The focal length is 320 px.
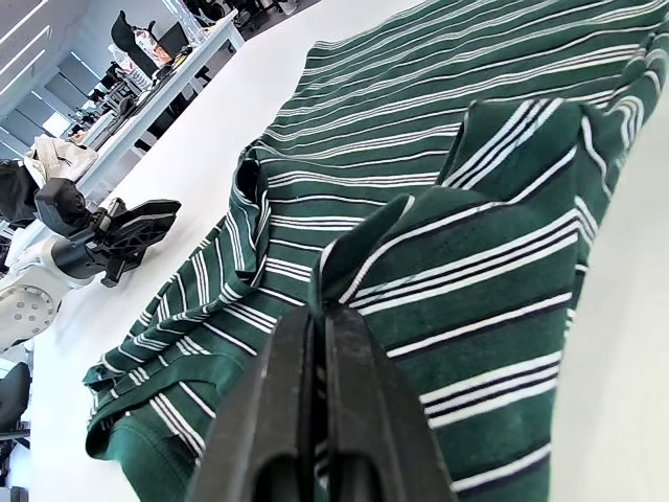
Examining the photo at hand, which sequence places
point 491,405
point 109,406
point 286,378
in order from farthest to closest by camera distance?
point 109,406 > point 491,405 > point 286,378

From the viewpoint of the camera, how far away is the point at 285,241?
22.4 centimetres

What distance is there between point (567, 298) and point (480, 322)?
0.029 meters

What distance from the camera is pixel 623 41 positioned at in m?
0.164

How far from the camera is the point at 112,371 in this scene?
25.2 centimetres

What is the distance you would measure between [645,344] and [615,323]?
0.010 meters

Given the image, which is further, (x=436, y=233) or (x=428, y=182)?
(x=428, y=182)

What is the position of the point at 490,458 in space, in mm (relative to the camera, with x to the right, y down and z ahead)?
(45, 53, 91)

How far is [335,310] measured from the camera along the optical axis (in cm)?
9.3

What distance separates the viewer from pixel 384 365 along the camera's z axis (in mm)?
70

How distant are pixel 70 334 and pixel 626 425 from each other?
0.512 m

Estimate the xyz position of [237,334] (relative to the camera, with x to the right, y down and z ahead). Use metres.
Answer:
(-0.060, 0.039, 0.202)

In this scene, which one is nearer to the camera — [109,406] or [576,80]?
[576,80]

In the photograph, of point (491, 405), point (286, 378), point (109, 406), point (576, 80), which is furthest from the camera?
point (109, 406)

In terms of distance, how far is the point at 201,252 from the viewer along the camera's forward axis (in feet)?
0.923

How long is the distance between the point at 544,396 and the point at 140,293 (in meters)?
0.365

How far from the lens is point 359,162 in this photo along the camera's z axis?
0.768 feet

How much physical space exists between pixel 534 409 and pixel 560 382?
0.024 meters

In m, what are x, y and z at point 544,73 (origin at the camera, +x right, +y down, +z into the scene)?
(0.123, -0.115, 0.183)

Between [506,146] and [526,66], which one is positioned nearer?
[506,146]

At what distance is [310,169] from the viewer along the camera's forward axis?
25.6cm

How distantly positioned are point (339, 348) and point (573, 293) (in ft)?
0.291

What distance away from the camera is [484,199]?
0.379 ft
